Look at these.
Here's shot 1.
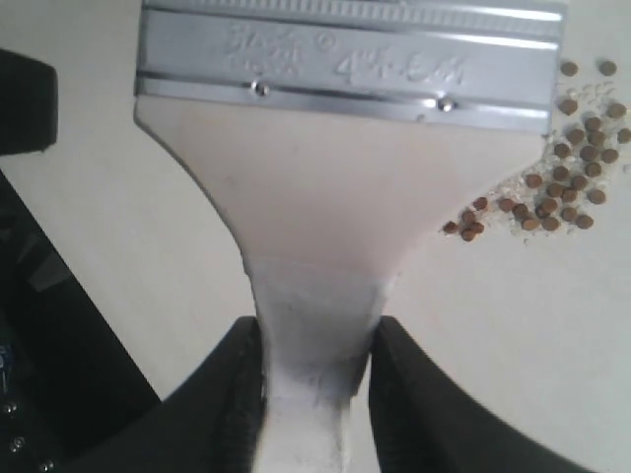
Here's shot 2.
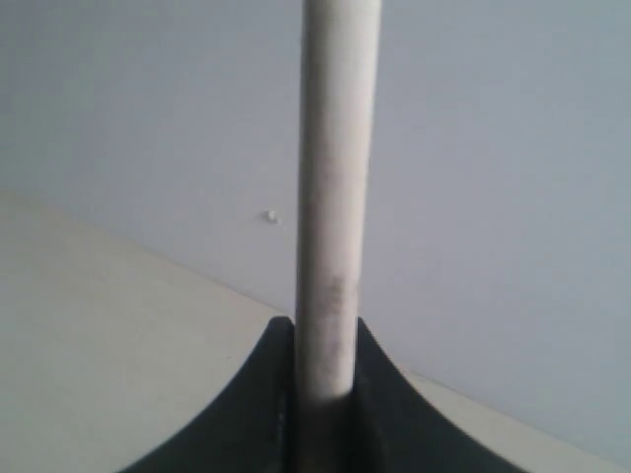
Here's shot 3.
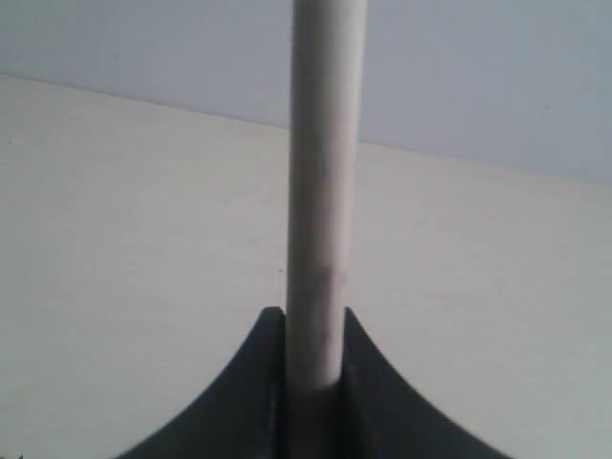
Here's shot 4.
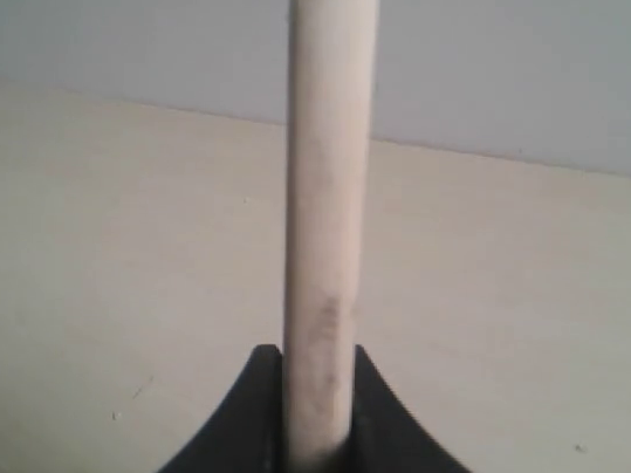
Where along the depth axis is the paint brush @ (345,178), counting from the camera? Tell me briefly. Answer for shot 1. The camera is 9.2 centimeters from the paint brush @ (345,178).
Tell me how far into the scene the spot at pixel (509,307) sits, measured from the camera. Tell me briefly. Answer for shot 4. Around 29.8 centimeters.
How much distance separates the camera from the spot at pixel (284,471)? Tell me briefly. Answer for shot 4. Around 9.1 centimeters.
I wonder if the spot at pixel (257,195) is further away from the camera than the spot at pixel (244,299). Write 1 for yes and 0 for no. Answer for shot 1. 0
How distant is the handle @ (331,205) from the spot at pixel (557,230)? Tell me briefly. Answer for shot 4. The distance is about 30.6 centimeters.
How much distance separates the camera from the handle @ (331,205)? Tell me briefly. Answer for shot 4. Somewhere near 7.4 centimeters.
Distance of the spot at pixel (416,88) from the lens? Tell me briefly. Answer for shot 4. 43.7 centimeters or so.
